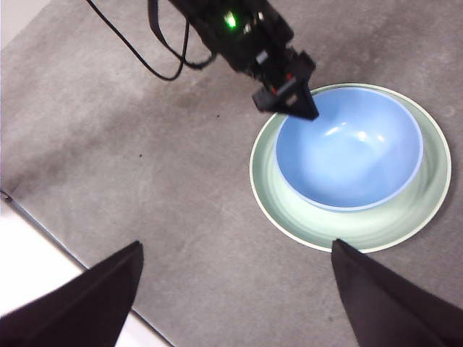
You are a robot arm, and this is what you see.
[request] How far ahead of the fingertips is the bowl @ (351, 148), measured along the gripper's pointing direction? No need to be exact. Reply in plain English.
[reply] Something like 26 cm.
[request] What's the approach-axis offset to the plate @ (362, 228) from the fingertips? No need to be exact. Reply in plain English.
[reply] About 18 cm.
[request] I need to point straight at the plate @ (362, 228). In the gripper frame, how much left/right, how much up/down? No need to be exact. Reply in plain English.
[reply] Aligning the claw with the plate @ (362, 228) in the gripper's own frame takes 13 cm right and 10 cm down.
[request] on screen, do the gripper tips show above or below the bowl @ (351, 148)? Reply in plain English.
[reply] In the picture, the gripper tips are below the bowl @ (351, 148).
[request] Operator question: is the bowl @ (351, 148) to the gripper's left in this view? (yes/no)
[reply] no
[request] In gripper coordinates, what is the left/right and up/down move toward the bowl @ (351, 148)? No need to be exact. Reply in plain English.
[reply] Aligning the claw with the bowl @ (351, 148) in the end effector's frame takes 13 cm right and 4 cm down.
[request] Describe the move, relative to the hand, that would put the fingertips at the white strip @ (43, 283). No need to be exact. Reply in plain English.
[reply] 24 cm left, 20 cm down and 23 cm forward, gripper frame.
